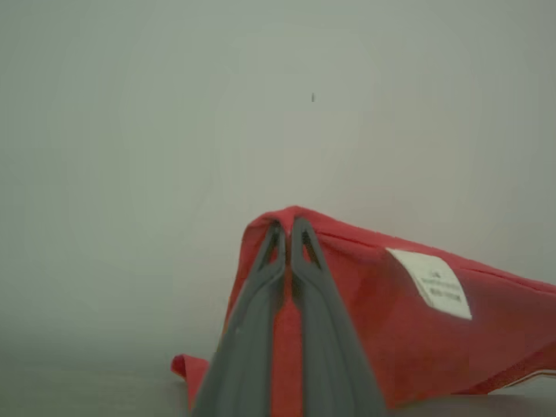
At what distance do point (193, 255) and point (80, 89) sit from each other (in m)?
0.189

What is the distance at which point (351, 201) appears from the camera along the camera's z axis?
322 millimetres

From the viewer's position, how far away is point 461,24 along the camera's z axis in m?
0.304

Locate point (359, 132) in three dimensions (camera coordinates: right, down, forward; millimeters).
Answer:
(90, -84, 308)

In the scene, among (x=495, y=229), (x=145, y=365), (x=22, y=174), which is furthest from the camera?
(x=495, y=229)

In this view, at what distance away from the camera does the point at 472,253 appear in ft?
1.203

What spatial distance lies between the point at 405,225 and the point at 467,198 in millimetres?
90

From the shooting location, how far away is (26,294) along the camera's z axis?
280mm

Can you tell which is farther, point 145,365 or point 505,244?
point 505,244

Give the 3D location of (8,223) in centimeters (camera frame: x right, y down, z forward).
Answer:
(-26.2, 1.4, 26.5)

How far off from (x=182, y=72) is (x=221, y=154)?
0.271 feet

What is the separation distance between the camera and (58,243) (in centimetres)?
27.7

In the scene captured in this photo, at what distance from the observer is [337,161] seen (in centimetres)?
31.0

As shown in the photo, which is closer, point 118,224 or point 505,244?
point 118,224

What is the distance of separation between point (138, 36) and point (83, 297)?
0.870ft

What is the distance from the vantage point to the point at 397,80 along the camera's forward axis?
0.997 ft

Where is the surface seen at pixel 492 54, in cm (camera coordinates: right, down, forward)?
(25.1, -18.1, 31.7)

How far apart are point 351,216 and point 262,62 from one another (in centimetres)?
19.0

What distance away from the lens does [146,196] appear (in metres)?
0.283

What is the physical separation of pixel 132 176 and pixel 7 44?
0.495 ft

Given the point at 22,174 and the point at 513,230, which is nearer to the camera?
the point at 22,174

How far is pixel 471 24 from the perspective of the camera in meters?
0.305

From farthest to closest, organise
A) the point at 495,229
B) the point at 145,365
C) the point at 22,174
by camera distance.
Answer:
the point at 495,229, the point at 145,365, the point at 22,174
